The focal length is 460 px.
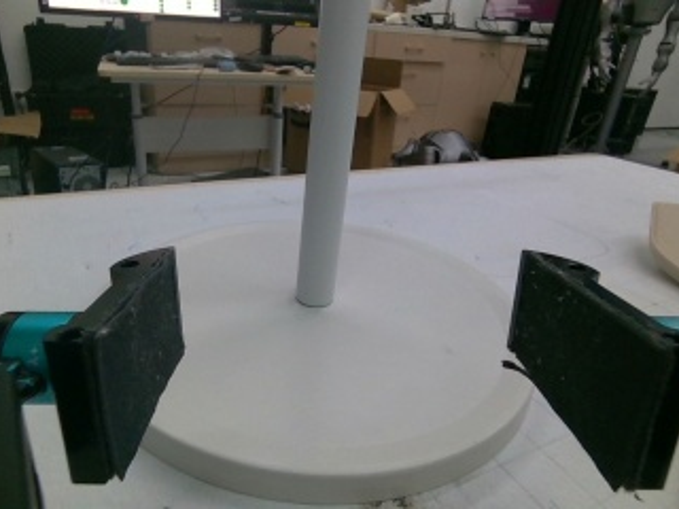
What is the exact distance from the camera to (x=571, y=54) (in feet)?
4.463

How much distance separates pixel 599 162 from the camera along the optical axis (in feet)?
2.168

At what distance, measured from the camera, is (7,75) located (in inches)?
91.22

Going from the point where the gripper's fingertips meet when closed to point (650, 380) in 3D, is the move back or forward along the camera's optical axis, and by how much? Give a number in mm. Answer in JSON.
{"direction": "back", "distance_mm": 44}

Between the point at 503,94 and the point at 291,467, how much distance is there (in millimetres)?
3812

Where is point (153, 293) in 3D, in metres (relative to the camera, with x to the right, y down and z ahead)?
(-0.035, 0.007, 0.084)

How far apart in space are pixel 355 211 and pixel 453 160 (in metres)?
2.358

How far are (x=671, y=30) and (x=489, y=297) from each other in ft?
13.964

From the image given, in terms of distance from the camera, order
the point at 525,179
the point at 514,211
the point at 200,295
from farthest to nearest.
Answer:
1. the point at 525,179
2. the point at 514,211
3. the point at 200,295

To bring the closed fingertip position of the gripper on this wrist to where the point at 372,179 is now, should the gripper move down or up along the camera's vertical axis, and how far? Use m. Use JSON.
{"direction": "up", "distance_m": 0.085}

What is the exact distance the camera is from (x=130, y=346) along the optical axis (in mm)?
73

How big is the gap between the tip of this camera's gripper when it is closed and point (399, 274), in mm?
159

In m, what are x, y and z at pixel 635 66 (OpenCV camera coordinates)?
(2.460, -1.572, 4.031)

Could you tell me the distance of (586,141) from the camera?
383.8cm

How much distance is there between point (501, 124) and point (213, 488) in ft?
11.260

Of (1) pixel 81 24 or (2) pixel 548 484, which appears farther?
(1) pixel 81 24

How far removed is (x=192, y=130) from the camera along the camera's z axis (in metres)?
1.910

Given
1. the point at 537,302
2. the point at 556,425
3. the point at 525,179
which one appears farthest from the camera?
the point at 525,179

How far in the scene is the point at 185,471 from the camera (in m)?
0.146

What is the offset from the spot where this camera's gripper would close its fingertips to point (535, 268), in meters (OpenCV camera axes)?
(0.040, -0.003, -0.014)

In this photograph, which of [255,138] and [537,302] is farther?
[255,138]

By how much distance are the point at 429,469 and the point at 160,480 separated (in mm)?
87

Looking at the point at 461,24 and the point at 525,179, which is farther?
the point at 461,24

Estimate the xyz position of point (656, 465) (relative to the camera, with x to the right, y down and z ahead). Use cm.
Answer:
(4.6, 3.1, 7.1)

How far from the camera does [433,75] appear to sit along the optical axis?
309.1cm

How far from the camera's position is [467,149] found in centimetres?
267.0

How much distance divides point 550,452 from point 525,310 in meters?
0.100
